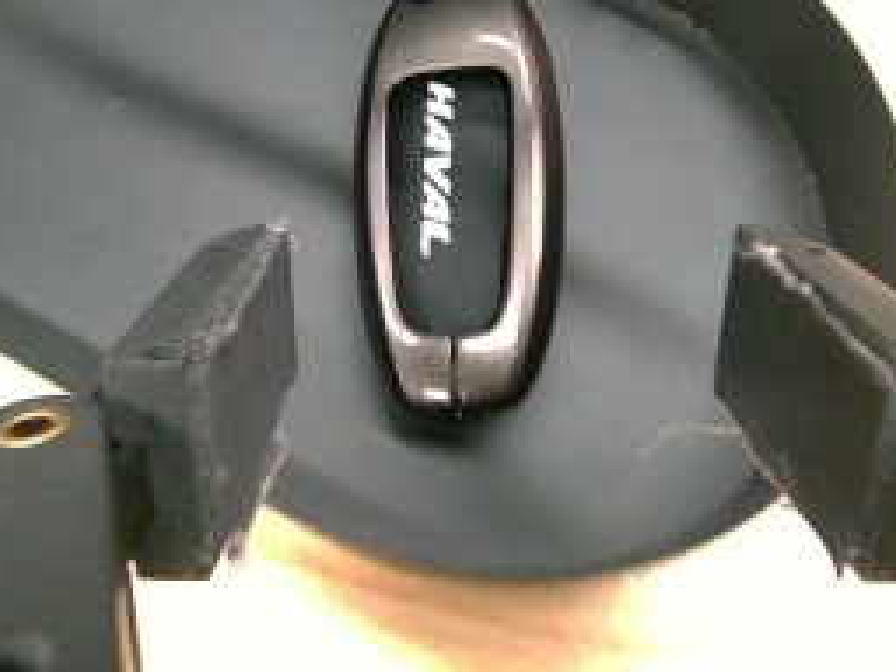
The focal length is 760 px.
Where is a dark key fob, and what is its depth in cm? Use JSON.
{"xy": [460, 117], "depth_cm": 15.1}
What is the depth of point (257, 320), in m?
0.085
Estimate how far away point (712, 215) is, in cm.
17.1
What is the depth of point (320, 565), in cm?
13.8
